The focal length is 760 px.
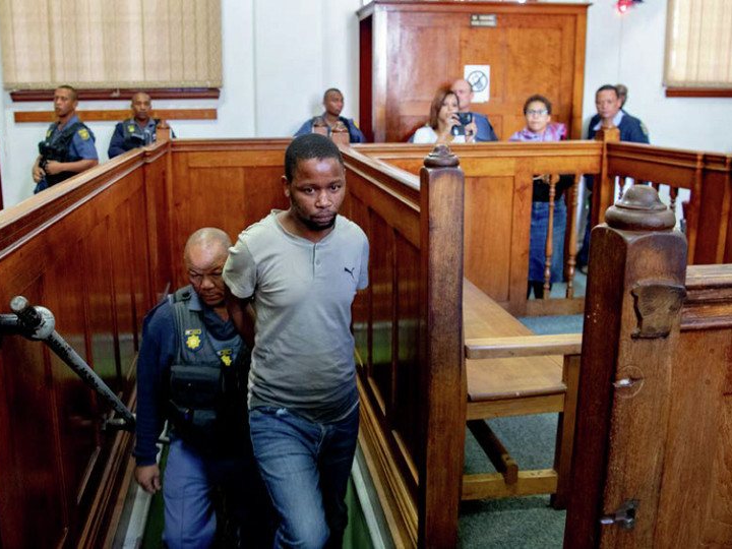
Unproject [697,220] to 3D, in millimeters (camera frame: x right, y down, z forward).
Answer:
(1491, -244, 3458)

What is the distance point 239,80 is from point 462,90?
88.0 inches

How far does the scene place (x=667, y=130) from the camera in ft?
24.4

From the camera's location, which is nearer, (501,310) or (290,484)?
(290,484)

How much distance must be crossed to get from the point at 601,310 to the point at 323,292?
951 millimetres

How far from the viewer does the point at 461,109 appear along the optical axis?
5.76 metres

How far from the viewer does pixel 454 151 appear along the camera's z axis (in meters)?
4.13

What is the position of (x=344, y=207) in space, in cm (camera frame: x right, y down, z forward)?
(-10, -31, 358)

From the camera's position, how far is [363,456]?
286cm

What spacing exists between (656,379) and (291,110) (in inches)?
244

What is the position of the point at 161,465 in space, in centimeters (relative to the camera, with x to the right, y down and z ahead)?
(-87, 81, 324)

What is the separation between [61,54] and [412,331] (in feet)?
18.7

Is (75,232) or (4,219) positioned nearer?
(4,219)

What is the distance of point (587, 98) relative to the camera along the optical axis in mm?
7138

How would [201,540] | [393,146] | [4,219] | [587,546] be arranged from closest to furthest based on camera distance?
[587,546] < [4,219] < [201,540] < [393,146]

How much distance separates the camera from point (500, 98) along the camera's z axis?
6.48m

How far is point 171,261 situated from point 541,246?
2.23m

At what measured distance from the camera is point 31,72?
21.8 feet

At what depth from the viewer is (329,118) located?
6.37m

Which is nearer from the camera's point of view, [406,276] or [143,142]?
[406,276]

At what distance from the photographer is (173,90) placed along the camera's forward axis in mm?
6807

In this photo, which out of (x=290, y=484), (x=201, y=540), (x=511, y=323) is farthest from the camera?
(x=511, y=323)

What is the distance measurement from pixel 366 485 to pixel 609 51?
573 centimetres
